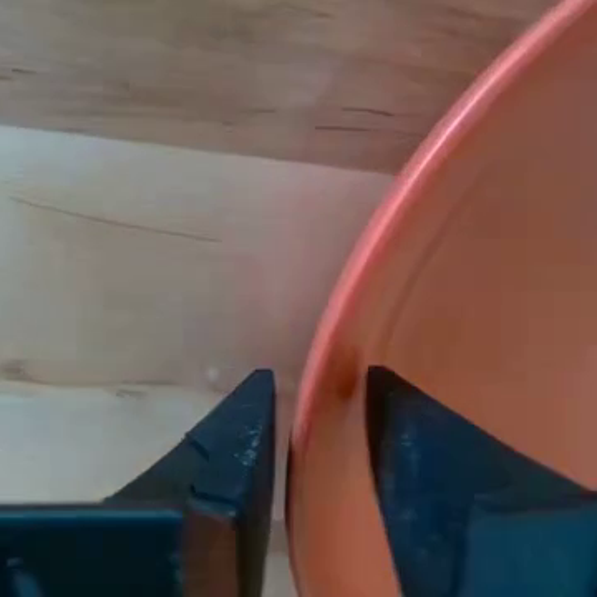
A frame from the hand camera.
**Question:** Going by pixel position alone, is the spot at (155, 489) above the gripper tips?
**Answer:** no

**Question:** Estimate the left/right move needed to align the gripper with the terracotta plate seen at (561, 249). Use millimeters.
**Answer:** 54 to the right

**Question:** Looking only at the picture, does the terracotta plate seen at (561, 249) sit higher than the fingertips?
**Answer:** yes

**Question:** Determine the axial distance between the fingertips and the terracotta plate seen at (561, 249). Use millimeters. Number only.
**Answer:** 21

